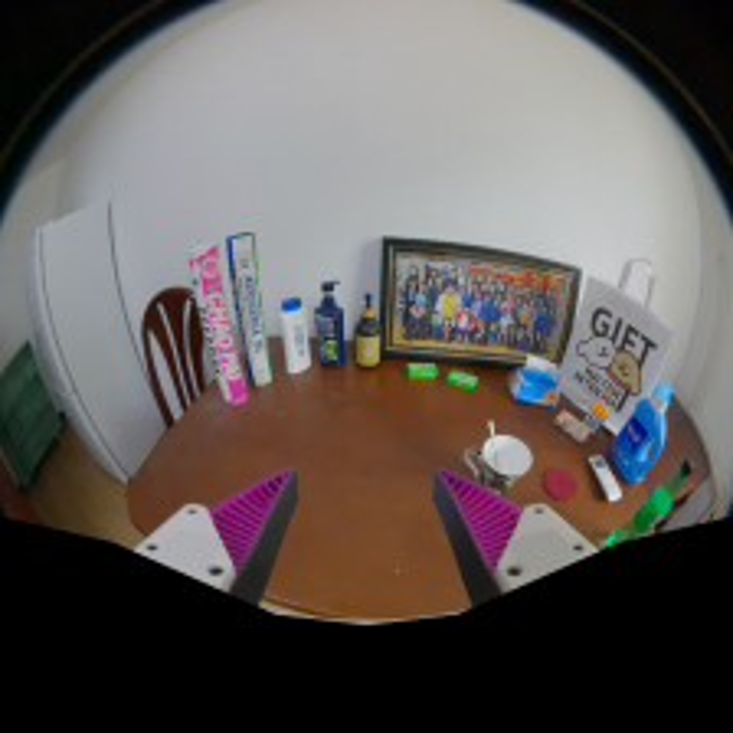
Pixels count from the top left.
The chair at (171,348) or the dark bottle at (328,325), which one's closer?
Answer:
The dark bottle.
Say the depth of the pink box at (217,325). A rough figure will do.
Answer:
56 cm.
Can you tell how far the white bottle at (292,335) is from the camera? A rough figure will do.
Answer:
73 cm.
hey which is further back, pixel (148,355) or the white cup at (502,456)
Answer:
Pixel (148,355).
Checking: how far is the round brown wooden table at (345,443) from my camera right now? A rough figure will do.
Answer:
58 cm.
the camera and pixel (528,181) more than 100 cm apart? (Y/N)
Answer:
N.
